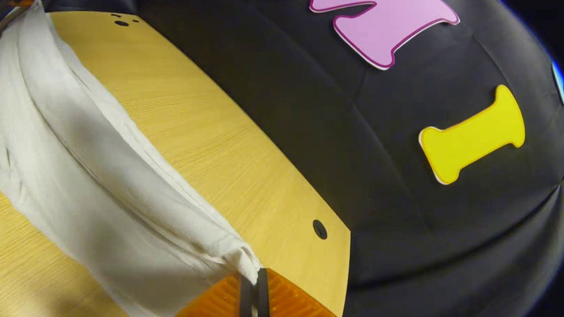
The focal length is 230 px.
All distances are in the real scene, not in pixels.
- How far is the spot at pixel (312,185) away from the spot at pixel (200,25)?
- 56.2 cm
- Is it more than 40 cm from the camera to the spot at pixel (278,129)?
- yes
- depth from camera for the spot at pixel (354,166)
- 51.2 cm
